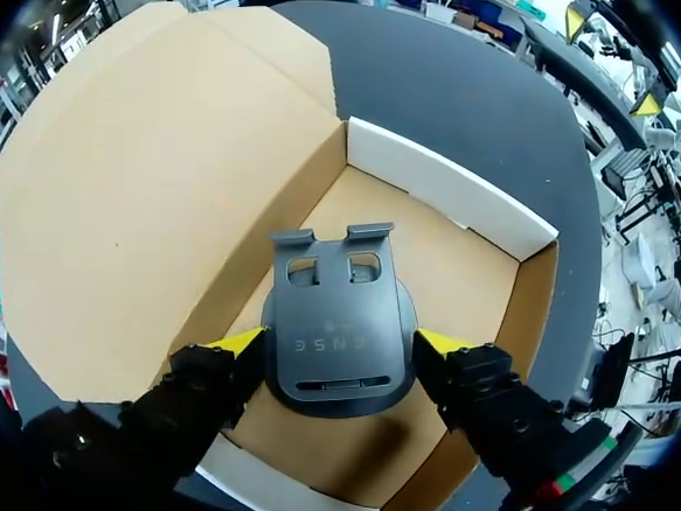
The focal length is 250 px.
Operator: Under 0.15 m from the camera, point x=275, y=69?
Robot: yes
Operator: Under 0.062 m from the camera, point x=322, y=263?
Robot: no
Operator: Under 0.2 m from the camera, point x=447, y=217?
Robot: yes
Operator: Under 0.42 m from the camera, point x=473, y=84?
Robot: yes
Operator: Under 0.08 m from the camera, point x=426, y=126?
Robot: no
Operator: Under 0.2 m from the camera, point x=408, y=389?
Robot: yes
